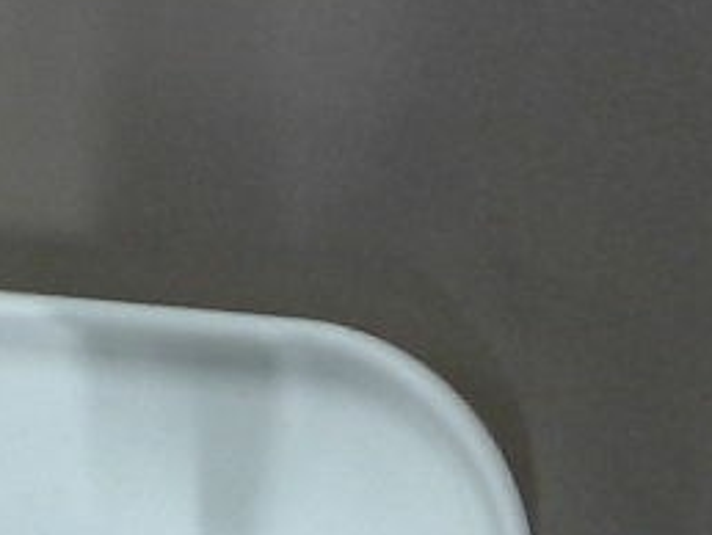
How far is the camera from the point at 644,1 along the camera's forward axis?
0.178m

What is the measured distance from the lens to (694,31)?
17.7 cm

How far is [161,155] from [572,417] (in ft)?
0.242

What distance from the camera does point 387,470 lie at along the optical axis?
19.2 centimetres

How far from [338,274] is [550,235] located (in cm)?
3.2

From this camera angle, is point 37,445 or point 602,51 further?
point 37,445

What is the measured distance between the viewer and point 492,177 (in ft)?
0.610

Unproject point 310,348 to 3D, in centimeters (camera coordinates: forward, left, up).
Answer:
(19.1, 0.7, -1.2)

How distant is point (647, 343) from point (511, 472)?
0.027 m

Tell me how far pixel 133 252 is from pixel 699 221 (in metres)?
0.086

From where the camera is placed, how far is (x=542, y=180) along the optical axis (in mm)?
184

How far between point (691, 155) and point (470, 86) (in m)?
0.033

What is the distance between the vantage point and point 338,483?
0.194m

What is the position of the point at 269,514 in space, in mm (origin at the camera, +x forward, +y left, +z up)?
(198, 13, -37)

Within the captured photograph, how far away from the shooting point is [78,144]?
202mm

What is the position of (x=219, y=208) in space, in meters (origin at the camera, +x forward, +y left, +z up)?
(0.197, 0.021, 0.009)

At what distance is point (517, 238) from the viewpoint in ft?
0.610

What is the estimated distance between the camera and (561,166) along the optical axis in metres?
0.183
